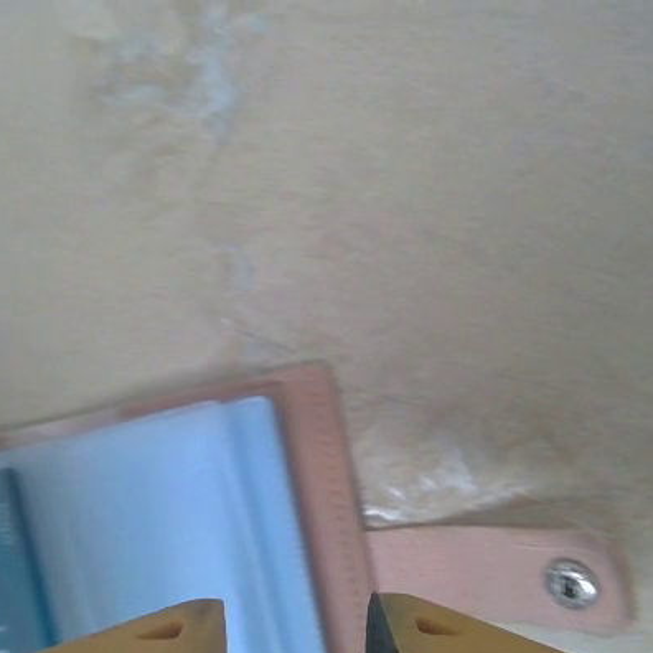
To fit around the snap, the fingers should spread 12 millimetres.
